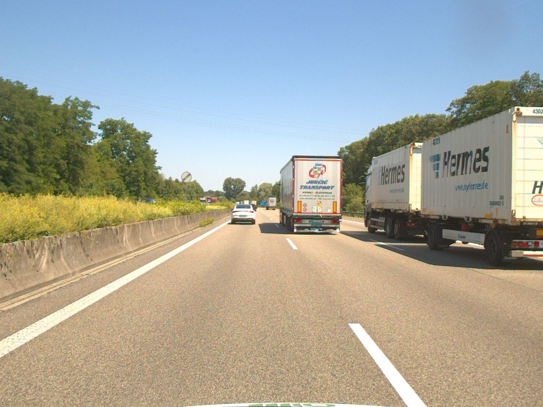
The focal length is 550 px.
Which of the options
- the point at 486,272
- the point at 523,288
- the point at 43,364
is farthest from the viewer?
the point at 486,272

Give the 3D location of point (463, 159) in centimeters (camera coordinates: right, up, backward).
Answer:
(582, 125, -1667)

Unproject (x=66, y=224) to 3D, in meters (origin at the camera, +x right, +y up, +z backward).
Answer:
(-4.33, -0.41, -11.51)

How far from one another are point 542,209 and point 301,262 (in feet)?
19.2

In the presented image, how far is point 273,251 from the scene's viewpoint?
704 inches

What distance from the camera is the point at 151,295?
9.11m

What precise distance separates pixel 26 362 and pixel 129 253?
11086 mm

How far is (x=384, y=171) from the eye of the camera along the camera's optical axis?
2706 centimetres

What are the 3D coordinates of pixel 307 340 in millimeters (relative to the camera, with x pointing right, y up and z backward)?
(409, -1490, -6256)

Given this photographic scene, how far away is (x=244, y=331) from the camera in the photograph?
6620 millimetres

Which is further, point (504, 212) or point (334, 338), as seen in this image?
point (504, 212)

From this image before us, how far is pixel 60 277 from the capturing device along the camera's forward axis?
10.6 m

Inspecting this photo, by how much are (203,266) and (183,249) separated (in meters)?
5.07

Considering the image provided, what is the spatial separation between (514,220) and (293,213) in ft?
49.4

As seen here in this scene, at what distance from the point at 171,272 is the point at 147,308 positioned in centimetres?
409

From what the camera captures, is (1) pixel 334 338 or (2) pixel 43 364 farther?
(1) pixel 334 338

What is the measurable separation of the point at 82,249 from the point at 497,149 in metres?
10.6

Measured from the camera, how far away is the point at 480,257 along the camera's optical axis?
16567mm

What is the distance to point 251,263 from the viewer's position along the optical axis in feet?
47.0

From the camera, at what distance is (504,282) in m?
11.1

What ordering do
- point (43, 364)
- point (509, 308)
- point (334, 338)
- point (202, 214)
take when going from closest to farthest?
point (43, 364)
point (334, 338)
point (509, 308)
point (202, 214)

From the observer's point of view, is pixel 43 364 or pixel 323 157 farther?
pixel 323 157

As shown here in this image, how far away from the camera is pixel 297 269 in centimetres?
1305
